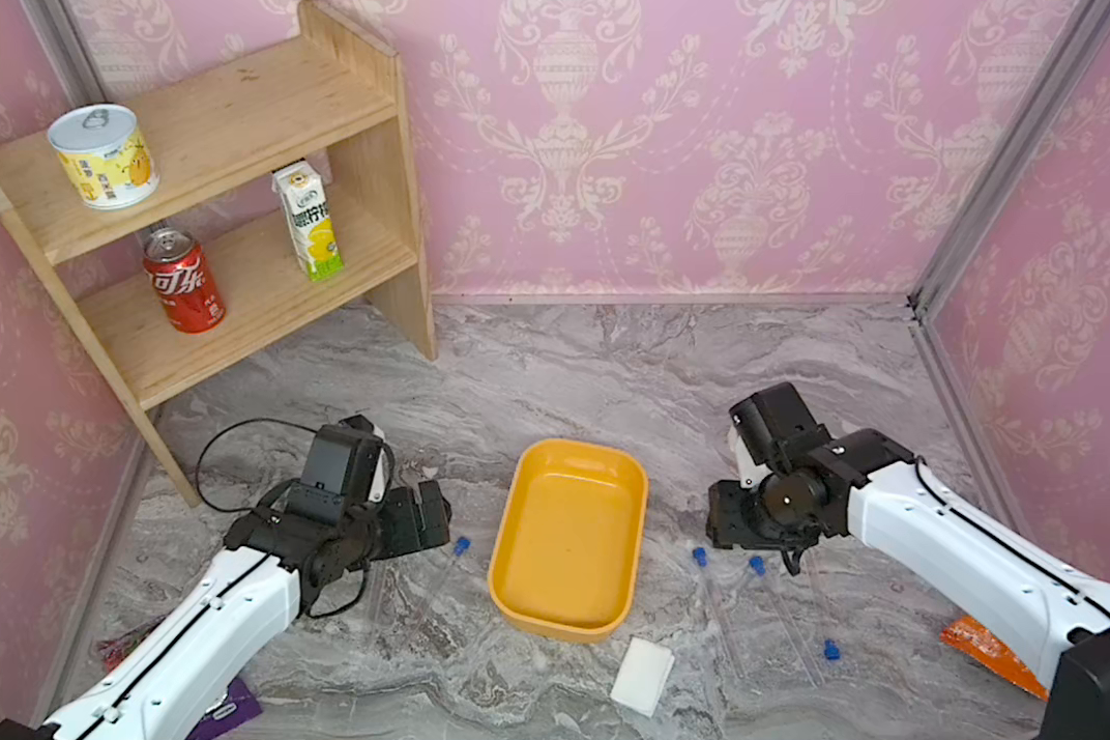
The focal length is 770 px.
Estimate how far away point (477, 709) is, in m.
0.844
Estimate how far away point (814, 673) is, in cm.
85.6
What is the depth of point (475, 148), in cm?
105.2
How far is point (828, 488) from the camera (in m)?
0.608
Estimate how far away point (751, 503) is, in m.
0.758
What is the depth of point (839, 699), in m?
0.846
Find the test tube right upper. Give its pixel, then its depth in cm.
(757, 563), 94.7 cm
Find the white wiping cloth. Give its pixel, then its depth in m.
(645, 670), 0.863 m
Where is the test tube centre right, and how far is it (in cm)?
(699, 556), 94.8 cm
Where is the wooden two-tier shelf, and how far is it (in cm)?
(177, 225), 115.6 cm
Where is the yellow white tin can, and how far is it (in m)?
(104, 149), 0.675 m
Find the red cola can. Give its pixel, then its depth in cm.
(176, 261), 82.1 cm
